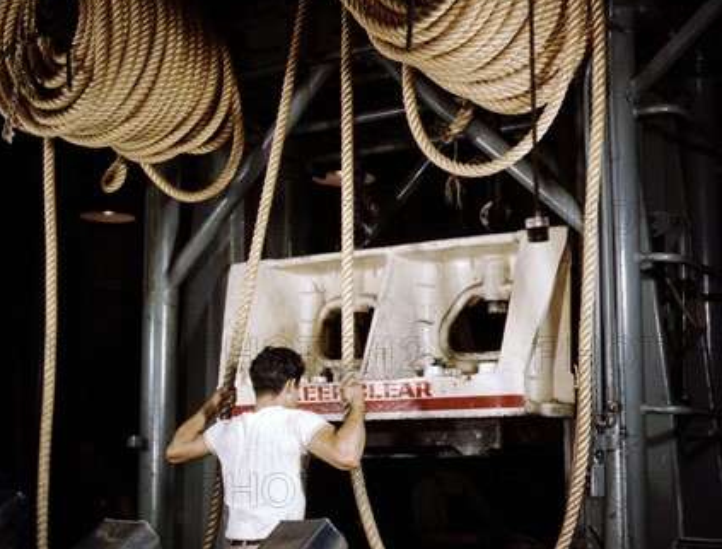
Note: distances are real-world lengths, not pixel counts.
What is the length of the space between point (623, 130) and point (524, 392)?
1.24m

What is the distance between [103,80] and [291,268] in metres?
1.35

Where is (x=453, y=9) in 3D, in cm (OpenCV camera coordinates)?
(37, -108, 454)

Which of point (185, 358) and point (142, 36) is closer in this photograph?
point (142, 36)

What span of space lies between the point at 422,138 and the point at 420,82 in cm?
70

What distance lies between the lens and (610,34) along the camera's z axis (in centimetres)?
502

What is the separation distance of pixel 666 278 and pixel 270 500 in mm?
2115

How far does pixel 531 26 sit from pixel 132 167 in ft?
20.0

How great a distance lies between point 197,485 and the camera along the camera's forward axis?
20.5 ft

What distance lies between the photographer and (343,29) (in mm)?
5222

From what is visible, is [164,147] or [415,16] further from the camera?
[164,147]

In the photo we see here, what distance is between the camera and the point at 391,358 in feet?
17.5

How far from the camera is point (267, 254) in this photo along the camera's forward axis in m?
6.73

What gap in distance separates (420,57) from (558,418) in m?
1.90

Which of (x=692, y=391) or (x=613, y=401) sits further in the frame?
(x=692, y=391)

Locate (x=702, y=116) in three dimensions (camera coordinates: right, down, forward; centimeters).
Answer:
(192, -89, 628)

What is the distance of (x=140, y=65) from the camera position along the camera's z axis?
17.5 ft

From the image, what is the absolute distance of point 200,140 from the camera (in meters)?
5.85

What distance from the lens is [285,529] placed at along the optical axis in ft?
12.4

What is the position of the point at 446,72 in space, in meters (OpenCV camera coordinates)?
(0.37, -0.88, 4.85)

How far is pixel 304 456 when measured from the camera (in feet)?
15.4
